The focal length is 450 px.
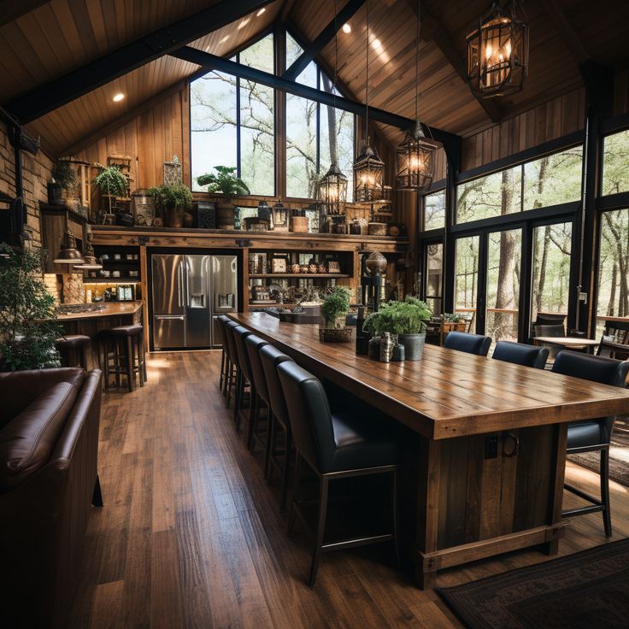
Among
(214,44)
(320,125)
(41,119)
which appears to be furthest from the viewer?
(320,125)

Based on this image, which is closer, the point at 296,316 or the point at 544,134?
the point at 296,316

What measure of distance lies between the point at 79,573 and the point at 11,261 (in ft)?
7.33

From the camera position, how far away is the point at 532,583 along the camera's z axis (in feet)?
6.23

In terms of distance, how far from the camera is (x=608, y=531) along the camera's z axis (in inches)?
90.2

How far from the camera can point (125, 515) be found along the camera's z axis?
246 cm

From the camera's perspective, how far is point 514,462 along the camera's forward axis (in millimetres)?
2006

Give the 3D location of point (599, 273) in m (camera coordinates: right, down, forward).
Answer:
(3.50, -0.50, 5.48)

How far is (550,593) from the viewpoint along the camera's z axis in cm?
184

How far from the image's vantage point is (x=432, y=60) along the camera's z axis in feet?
23.3

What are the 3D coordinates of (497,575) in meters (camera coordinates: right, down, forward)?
(0.80, 1.14, 1.95)

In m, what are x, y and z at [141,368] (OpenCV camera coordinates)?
(-2.11, 0.66, 5.44)

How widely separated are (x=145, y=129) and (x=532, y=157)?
6.62 metres

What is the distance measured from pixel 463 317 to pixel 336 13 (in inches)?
211

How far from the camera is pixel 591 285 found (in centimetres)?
550

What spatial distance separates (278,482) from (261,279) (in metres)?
6.49

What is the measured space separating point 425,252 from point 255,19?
5.35 m

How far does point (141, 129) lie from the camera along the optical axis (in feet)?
27.0

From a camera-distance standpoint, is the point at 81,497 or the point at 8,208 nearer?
the point at 81,497

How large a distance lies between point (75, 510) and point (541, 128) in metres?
7.07

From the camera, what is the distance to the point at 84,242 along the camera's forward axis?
6.83 meters

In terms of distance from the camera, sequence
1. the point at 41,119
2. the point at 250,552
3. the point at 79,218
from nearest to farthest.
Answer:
the point at 250,552 → the point at 41,119 → the point at 79,218

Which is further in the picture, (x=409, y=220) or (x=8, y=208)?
(x=409, y=220)
